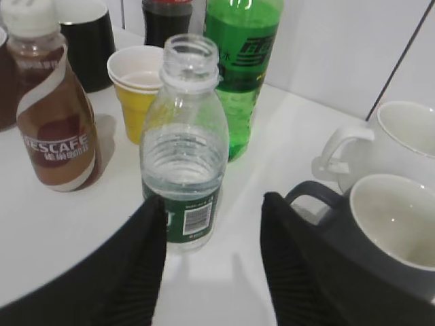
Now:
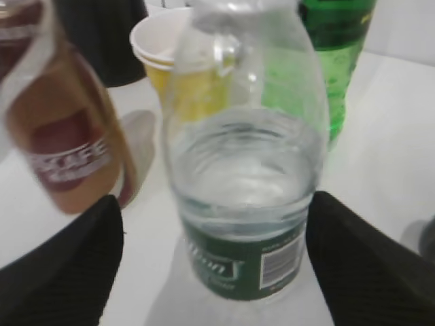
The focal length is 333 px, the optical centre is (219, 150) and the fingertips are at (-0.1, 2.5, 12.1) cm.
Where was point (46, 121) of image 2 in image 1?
[51, 119]
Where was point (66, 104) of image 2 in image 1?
[66, 110]
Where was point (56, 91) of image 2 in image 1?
[61, 101]
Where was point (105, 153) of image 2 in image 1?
[86, 144]
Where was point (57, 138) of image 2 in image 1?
[57, 131]
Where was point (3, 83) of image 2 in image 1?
[26, 94]
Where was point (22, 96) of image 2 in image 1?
[37, 103]
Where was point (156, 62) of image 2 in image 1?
[123, 84]
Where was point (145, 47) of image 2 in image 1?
[116, 72]
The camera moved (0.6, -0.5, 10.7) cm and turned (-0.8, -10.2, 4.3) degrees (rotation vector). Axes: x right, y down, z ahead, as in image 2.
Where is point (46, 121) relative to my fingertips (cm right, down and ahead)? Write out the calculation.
In image 1: (51, 119)
Lens distortion: small
Corrected for the turn = (51, 119) rotated by (0.8, 10.2, -4.3) degrees = (118, 126)
Disparity in x = 118 - 46 = 72 px
Pixels from centre = 118 - 219 = -101 px
Depth = (focal length * move right - pixels from centre * move ahead) / disparity = (333 * 0.6 - (-101) * 10.7) / 72 = (199.8 - (-1080.7)) / 72 = 1280.5 / 72 = 17.8 cm
Right of the camera: about -9.1 cm
Down from the camera: about -1.6 cm
From the fingertips = (right, down, depth) - fingertips = (-9.1, -1.6, 17.8) - (-0.1, 2.5, 12.1) = (-9.0, -4.1, 5.7) cm
Between the fingers? no
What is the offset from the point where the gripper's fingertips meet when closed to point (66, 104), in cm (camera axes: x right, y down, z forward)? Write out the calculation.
In image 1: (66, 110)
Lens distortion: small
Corrected for the turn = (66, 110) rotated by (0.8, 10.2, -4.3) degrees = (130, 117)
Disparity in x = 130 - 66 = 64 px
Pixels from centre = 130 - 219 = -89 px
Depth = (focal length * move right - pixels from centre * move ahead) / disparity = (333 * 0.6 - (-89) * 10.7) / 64 = (199.8 - (-952.3)) / 64 = 1152.1 / 64 = 18.0 cm
Right of the camera = (x - centre x) * depth / focal length = (66 - 219) * 18.0 / 333 = -8.3 cm
Down from the camera = (y - centre y) * depth / focal length = (104 - 150) * 18.0 / 333 = -2.5 cm
From the fingertips = (right, down, depth) - fingertips = (-8.3, -2.5, 18.0) - (-0.1, 2.5, 12.1) = (-8.2, -5.0, 5.9) cm
Between the fingers? no
